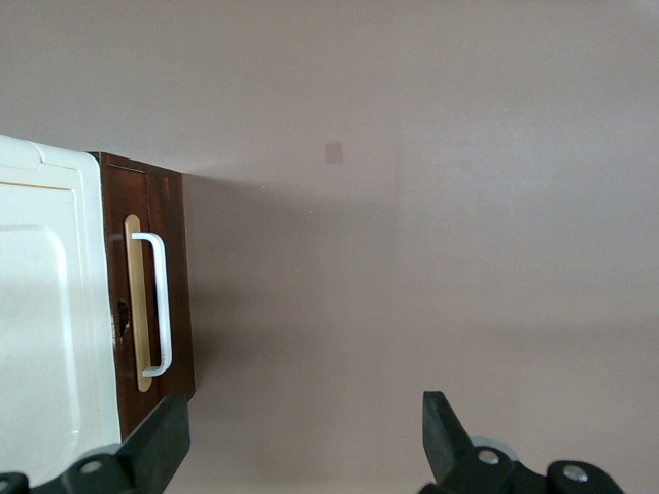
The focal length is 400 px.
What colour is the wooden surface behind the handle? The wooden surface is dark brown.
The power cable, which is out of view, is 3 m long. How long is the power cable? 3 m
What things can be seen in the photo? A white panel, dark wood, a handle, a plain pale surface and black gripper fingers.
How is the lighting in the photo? Dim and soft, with a faint shadow.
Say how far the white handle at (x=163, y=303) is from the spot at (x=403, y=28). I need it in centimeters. ~49.6 centimeters
